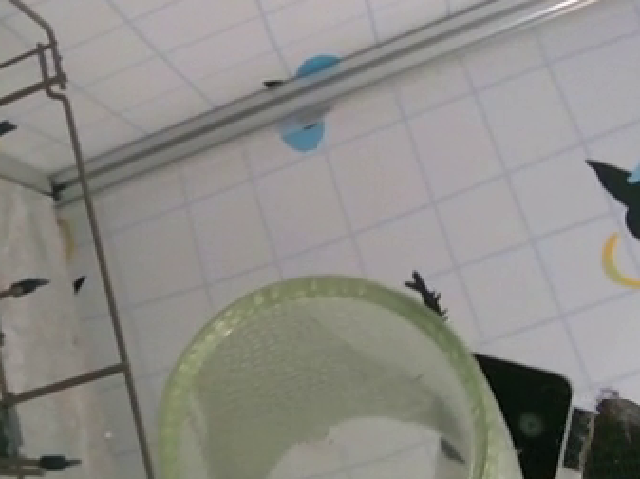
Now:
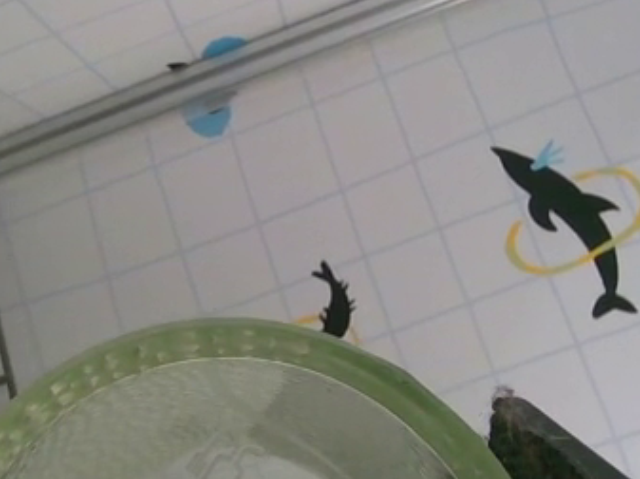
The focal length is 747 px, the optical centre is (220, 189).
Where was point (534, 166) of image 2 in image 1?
[631, 179]
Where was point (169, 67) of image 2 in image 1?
[266, 85]
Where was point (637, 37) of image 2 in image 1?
out of view
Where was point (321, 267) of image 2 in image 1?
[413, 277]
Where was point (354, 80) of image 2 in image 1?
[445, 95]
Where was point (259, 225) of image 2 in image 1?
[352, 236]
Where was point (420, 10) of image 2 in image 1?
[512, 25]
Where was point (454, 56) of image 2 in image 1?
[548, 70]
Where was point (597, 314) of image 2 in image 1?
out of view
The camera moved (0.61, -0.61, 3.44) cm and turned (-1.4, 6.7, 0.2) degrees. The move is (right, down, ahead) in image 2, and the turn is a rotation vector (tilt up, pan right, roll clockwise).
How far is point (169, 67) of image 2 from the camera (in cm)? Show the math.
Same point in image 1: (266, 85)
Lens distortion: small
Without the rotation = (266, 85) rotated by (1.4, -6.7, -0.2) degrees = (178, 66)
Disparity in x = 178 - 169 = 9 px, too small to triangulate
Depth by eye ≈ 73.9 cm
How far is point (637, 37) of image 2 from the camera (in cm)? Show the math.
Same point in image 1: out of view, so can't triangulate
Depth by eye ≈ 69.7 cm
